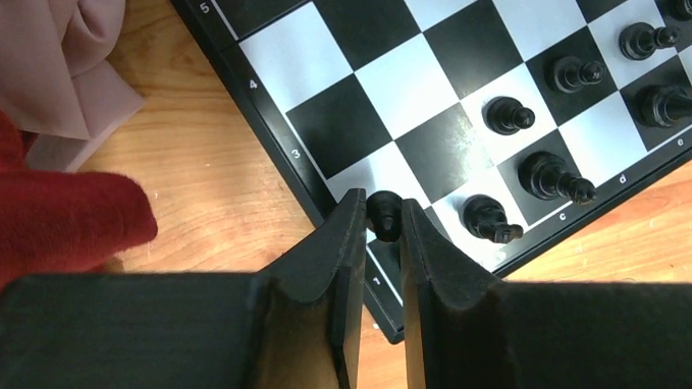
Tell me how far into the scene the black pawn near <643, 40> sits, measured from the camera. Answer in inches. 7
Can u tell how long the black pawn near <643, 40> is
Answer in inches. 1
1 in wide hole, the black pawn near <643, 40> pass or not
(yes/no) Yes.
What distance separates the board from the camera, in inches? 7
